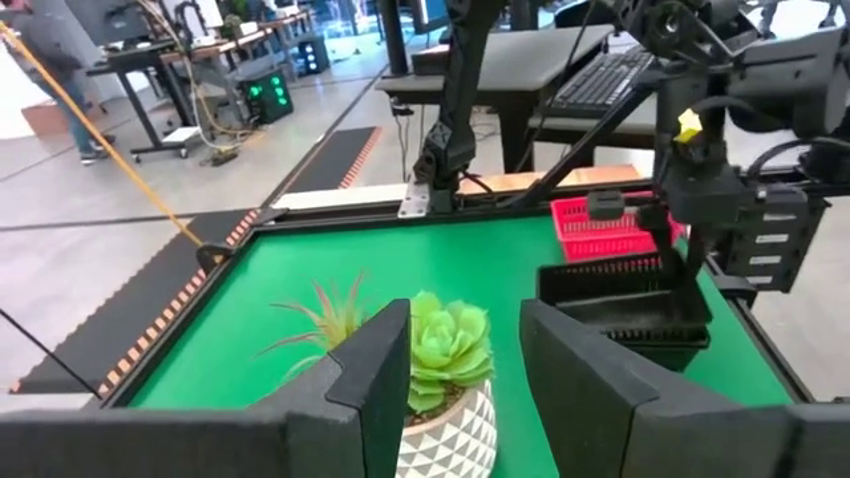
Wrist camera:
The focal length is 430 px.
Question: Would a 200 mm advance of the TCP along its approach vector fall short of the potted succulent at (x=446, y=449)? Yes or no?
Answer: No.

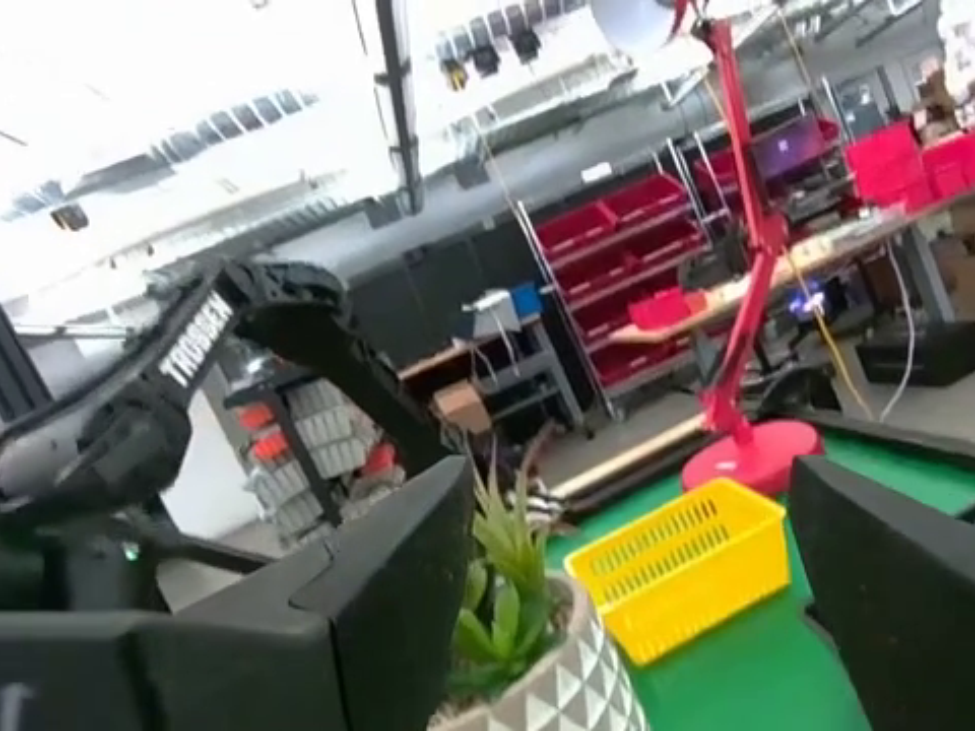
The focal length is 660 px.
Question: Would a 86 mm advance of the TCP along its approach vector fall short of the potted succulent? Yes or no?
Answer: Yes.

